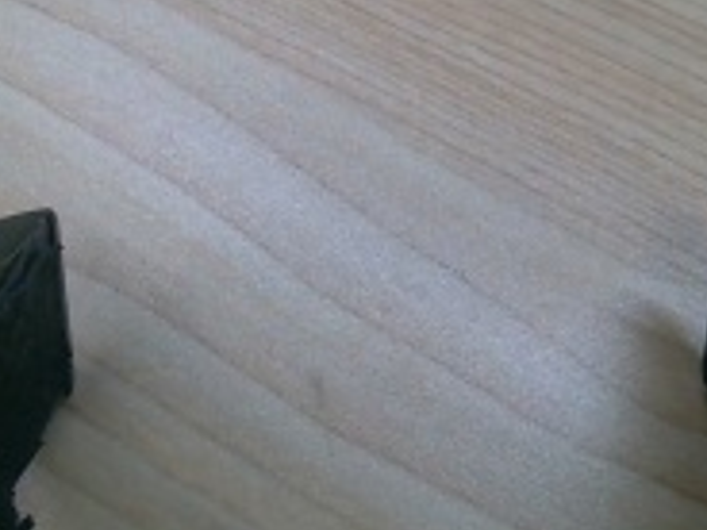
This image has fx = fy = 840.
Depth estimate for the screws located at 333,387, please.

I can't see the screws here.

What's the depth of the desk located at 313,24 in this frame?

12.7 centimeters

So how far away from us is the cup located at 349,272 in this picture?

I can't find the cup in this picture.

What is the depth value of the spot at 109,71?

12.1 centimeters

